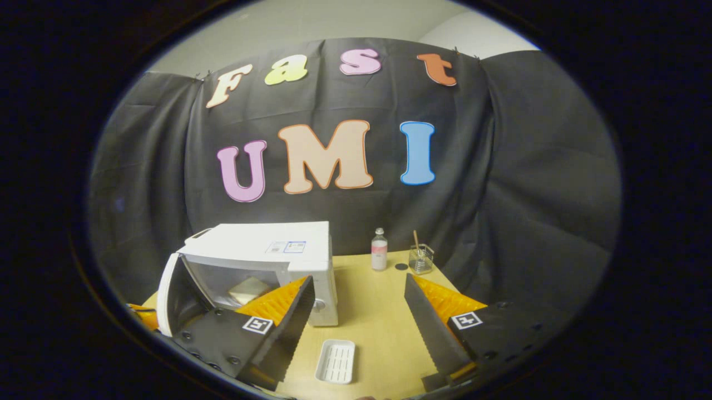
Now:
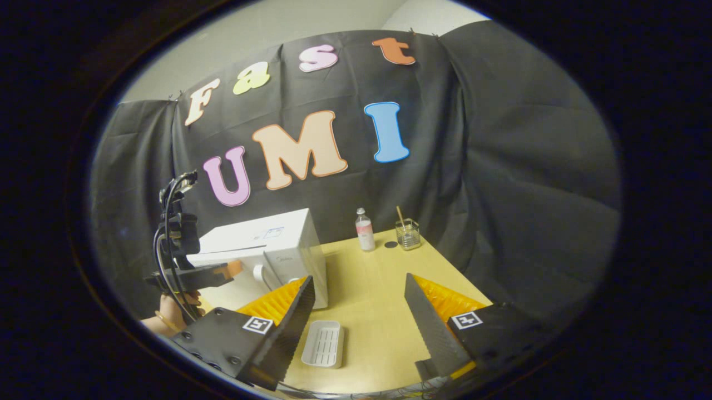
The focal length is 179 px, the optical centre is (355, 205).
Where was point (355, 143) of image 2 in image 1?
[384, 159]
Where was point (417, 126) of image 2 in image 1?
[447, 152]
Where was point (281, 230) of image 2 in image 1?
[303, 246]
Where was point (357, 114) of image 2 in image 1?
[391, 130]
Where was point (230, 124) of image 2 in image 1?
[255, 115]
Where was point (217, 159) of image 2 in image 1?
[234, 149]
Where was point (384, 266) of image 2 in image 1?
[394, 288]
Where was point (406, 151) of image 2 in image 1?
[432, 176]
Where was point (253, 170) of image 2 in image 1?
[272, 168]
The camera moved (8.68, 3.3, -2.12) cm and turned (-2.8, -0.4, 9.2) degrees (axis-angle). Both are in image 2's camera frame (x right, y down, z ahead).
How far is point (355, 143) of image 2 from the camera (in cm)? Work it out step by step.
In image 1: (384, 159)
Lens distortion: too large to triangulate
Depth: about 68.9 cm
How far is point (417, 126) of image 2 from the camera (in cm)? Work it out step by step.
In image 1: (447, 152)
Lens distortion: too large to triangulate
Depth: about 68.6 cm
